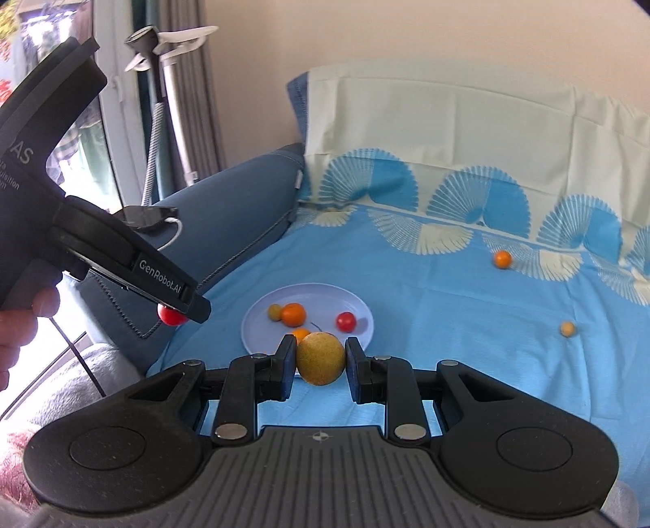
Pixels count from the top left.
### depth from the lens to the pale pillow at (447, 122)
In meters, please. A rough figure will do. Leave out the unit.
0.62

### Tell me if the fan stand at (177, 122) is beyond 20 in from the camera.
yes

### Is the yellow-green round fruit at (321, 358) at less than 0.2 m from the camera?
yes

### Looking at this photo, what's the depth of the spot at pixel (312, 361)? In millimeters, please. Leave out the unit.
124

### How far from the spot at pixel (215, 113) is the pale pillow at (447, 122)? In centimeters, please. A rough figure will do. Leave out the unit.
88

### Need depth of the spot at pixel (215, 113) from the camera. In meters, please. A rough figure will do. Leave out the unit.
1.04

